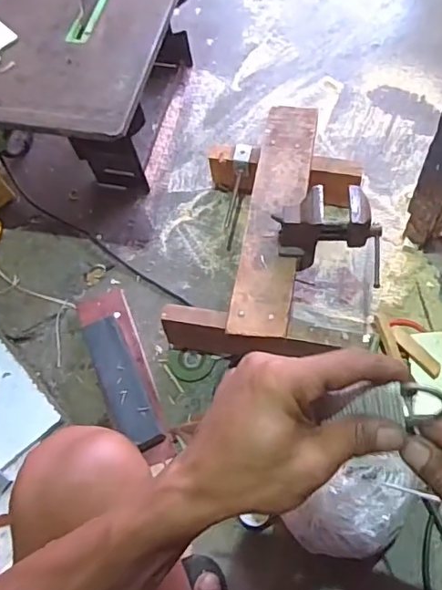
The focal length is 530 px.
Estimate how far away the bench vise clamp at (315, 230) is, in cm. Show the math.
Edges: (277, 234), (382, 234)
True size ≈ 14.3 cm
Apparent size = 382 - 277 = 105 px
Distance from the camera = focal length × true size / apparent size = 530 × 14.3 / 105 = 72.2 cm
